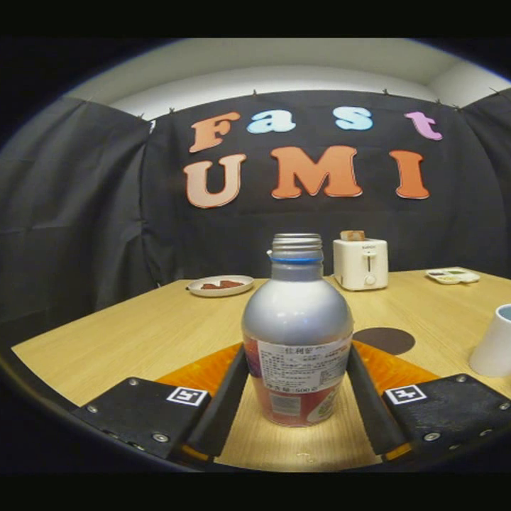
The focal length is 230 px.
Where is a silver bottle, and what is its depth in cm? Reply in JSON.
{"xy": [297, 319], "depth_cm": 10.9}
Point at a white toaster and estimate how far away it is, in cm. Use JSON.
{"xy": [360, 264], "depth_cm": 63.4}
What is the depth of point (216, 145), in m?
0.936
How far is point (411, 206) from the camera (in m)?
0.951
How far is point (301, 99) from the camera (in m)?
0.865
